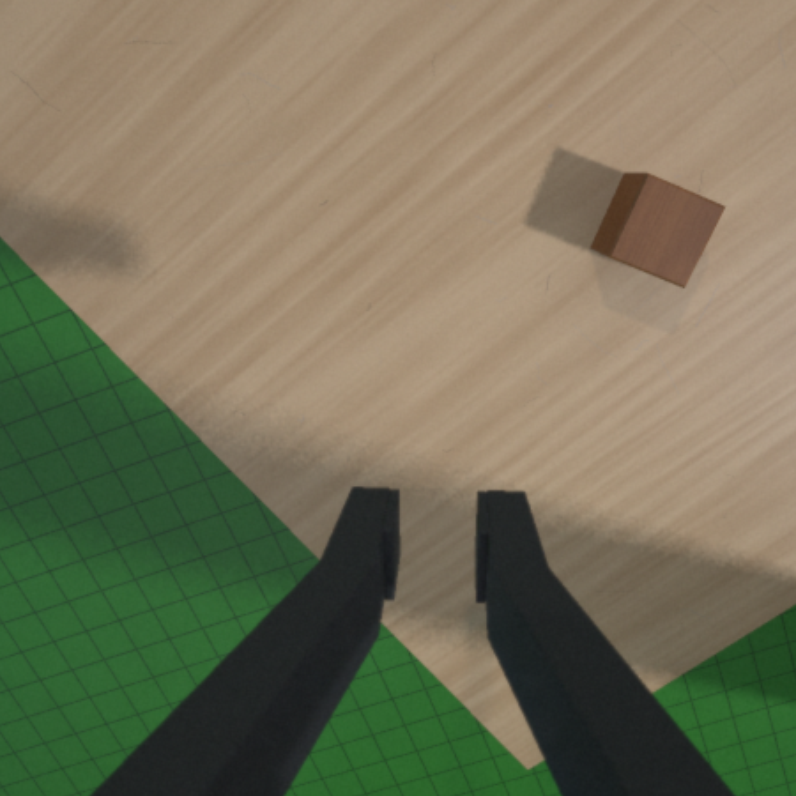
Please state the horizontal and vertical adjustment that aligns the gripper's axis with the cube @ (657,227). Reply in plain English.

7.3cm right and 4.2cm up, then it's aligned.

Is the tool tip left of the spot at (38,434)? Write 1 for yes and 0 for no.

0

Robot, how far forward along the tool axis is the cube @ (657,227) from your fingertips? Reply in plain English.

11.7cm more.

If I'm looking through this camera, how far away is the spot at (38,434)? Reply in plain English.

Around 28.4cm.

